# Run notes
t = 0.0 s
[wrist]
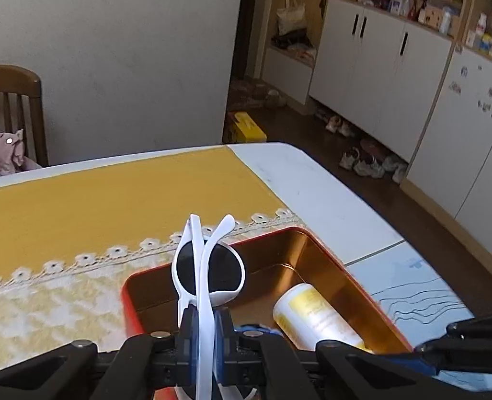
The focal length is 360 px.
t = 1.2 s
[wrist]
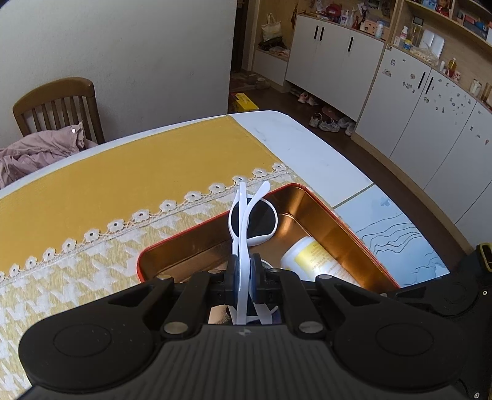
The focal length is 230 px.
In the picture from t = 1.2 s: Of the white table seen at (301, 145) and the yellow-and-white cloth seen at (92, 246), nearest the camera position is the yellow-and-white cloth.
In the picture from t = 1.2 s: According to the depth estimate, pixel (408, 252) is 27.3 centimetres from the camera.
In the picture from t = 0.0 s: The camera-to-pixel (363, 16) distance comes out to 200.3 centimetres.
